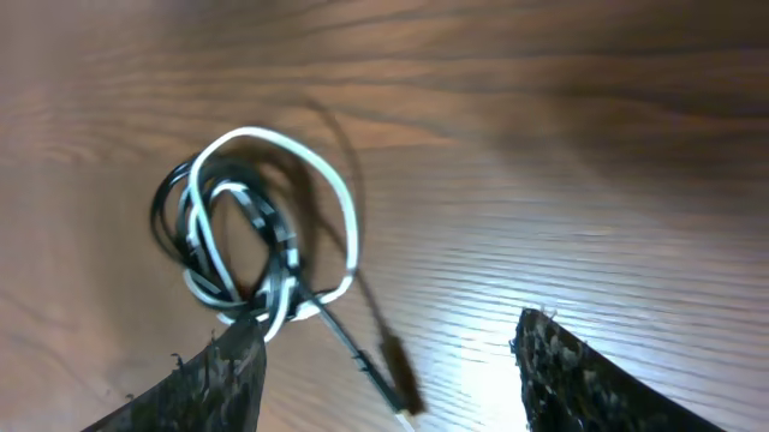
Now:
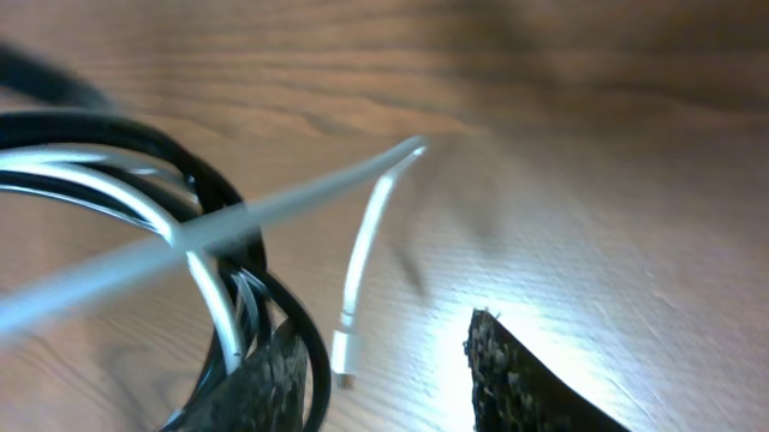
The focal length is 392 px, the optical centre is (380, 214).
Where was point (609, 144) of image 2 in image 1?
[590, 155]
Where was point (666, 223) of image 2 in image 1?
[653, 240]
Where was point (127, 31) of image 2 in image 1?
[118, 50]
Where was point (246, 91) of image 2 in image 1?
[228, 107]
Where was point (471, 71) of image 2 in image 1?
[445, 80]
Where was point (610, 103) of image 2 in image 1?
[590, 111]
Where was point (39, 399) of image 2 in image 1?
[54, 410]
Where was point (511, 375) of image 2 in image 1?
on the gripper
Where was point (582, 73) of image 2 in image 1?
[558, 80]
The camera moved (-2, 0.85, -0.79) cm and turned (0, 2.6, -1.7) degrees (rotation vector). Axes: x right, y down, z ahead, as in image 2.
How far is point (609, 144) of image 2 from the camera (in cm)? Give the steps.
In image 1: (590, 155)
Lens distortion: small
With the camera's turn undone = (590, 155) rotated by (0, -2.6, 1.7) degrees = (569, 162)
Shift in x = 569 − 609 = -40 px
Pixels from centre = 569 − 380 = 189 px
Depth = (focal length × move right − pixels from centre × move ahead) ÷ shift = (392 × (-2) − 189 × (-0.79)) ÷ (-40) = (-784 − (-149.31)) ÷ (-40) = -634.69 ÷ (-40) = 15.9 cm
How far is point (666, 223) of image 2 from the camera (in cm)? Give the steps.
In image 1: (653, 240)
Lens distortion: small
With the camera's turn undone = (653, 240) rotated by (0, -2.6, 1.7) degrees = (627, 247)
Shift in x = 627 − 666 = -39 px
Pixels from centre = 627 − 380 = 247 px
Depth = (focal length × move right − pixels from centre × move ahead) ÷ shift = (392 × (-2) − 247 × (-0.79)) ÷ (-39) = (-784 − (-195.13)) ÷ (-39) = -588.87 ÷ (-39) = 15.1 cm
